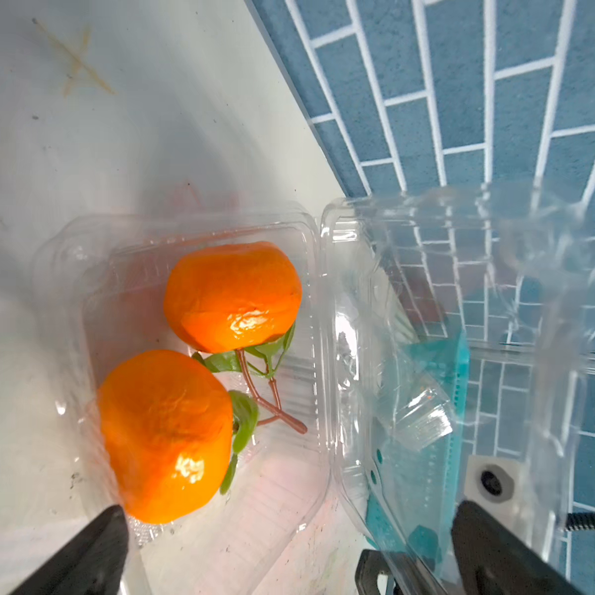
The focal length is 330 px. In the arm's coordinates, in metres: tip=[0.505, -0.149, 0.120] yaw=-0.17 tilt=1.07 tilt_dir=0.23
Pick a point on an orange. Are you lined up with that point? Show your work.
Orange: at (164, 403)
Spot straight below the gripper: (188, 465)
Gap right in the picture ≈ 0.000 m
Gap up in the picture ≈ 0.019 m
Picture right, in the arm's axes = (cos(yaw), sin(yaw)) = (cos(-0.17), sin(-0.17)) = (0.986, -0.169)
Picture up, in the arm's axes = (-sin(yaw), cos(yaw)) = (0.169, 0.986)
Move = gap right · picture right + gap up · picture up = 0.000 · (0.986, -0.169) + 0.019 · (0.169, 0.986) = (0.003, 0.019) m
Goal = tip + move = (0.505, -0.149) + (0.003, 0.019) = (0.508, -0.130) m
Distance to move = √(0.003² + 0.019²) = 0.019 m
Lined up (within 0.02 m)? 0.019 < 0.02, so yes
